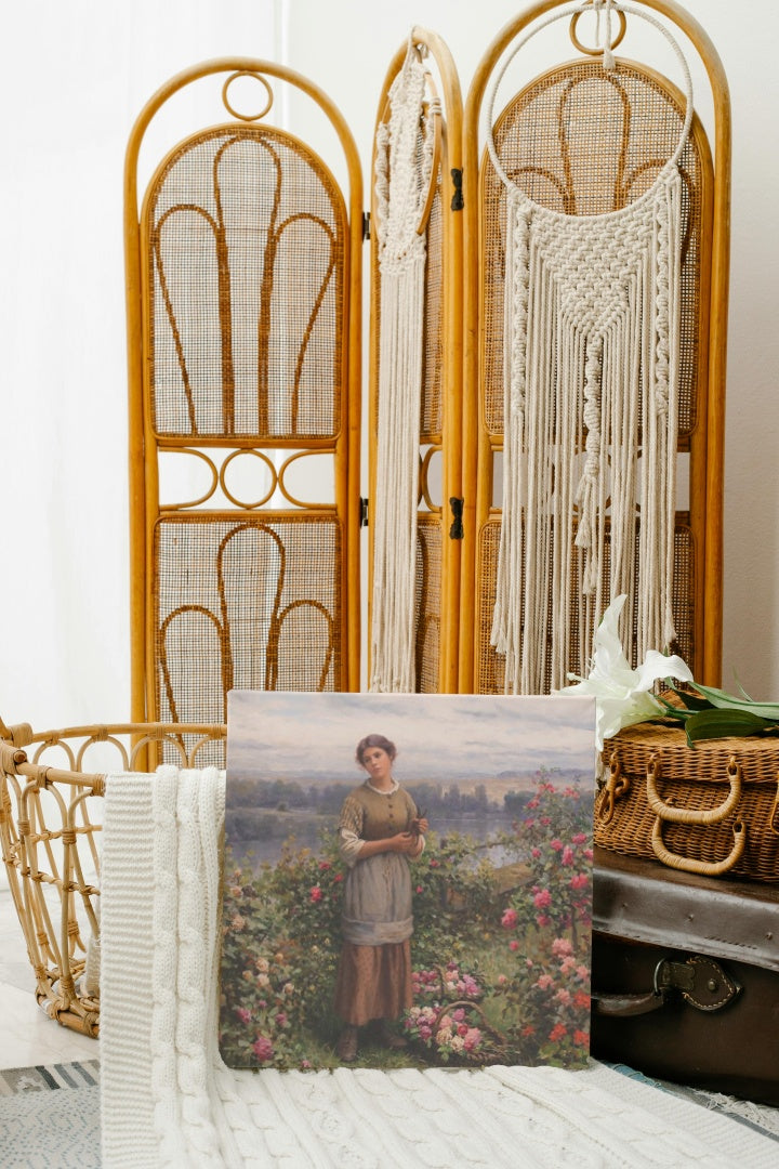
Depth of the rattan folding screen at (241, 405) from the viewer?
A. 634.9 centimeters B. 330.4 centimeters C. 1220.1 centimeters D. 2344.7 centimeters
B
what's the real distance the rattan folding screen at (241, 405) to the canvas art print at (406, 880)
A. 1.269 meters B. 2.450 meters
A
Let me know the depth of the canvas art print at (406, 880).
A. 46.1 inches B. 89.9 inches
B
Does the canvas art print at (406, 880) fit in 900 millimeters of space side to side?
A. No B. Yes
B
